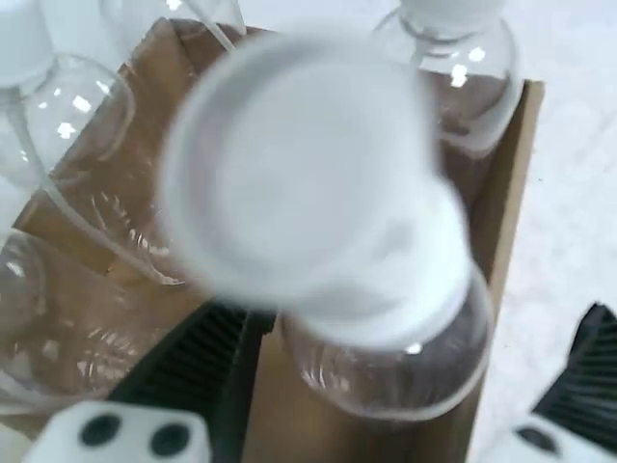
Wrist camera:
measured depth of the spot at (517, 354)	17 cm.
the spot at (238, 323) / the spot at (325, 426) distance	8 cm.
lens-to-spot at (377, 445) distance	16 cm.
